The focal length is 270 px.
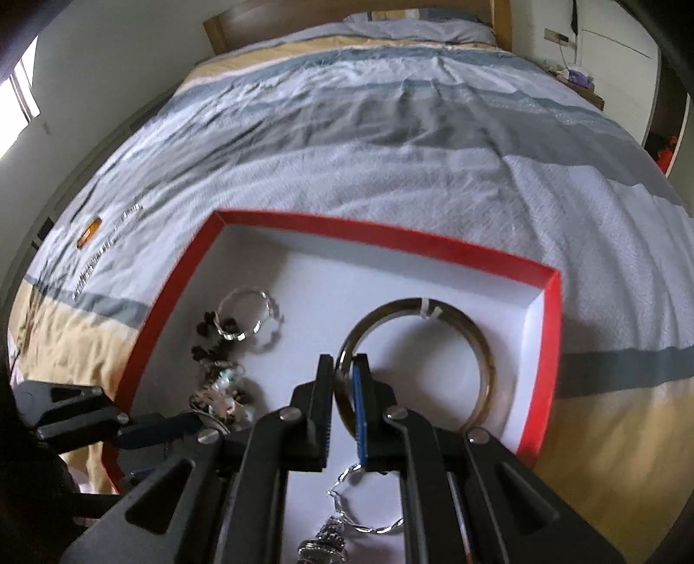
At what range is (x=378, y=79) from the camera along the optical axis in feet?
1.21

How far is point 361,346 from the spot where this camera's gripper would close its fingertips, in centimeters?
1.2

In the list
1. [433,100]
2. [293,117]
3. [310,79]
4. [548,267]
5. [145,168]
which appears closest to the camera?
[548,267]

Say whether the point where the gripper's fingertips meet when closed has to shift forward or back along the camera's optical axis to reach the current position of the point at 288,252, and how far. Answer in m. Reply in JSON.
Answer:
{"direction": "forward", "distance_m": 0.041}

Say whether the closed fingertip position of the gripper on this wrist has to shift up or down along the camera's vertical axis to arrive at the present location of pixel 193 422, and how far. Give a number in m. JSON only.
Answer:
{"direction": "down", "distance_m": 0.038}

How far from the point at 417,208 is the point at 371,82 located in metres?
0.37

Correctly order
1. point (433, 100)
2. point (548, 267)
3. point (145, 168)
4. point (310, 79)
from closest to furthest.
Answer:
point (548, 267) → point (433, 100) → point (145, 168) → point (310, 79)

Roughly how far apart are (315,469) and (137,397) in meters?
0.14

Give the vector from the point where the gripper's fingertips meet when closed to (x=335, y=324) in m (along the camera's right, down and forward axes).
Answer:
(-0.005, -0.019, 0.013)

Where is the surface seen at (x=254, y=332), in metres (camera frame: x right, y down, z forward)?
(-0.053, 0.024, 0.150)

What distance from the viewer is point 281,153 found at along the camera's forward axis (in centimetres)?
25.3

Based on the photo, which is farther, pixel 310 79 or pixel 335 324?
pixel 310 79

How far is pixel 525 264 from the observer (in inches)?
3.77

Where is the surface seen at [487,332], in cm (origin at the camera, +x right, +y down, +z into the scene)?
(7.3, 2.1, 12.0)

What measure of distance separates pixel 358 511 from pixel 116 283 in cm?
30.3

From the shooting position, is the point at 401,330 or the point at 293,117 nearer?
the point at 401,330

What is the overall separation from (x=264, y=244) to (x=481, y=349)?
5.74 inches

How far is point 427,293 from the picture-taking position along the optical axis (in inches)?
5.40

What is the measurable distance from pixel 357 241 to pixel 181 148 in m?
0.46

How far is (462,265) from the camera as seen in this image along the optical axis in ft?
0.38

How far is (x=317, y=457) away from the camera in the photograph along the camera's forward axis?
0.07 metres

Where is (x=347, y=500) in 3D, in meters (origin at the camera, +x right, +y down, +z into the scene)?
(0.002, 0.098, 0.097)

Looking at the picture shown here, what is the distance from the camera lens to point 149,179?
335 millimetres

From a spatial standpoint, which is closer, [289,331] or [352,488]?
[352,488]

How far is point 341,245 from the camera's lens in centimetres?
14.5

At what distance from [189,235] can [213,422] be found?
17.4cm

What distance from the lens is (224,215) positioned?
0.532 feet
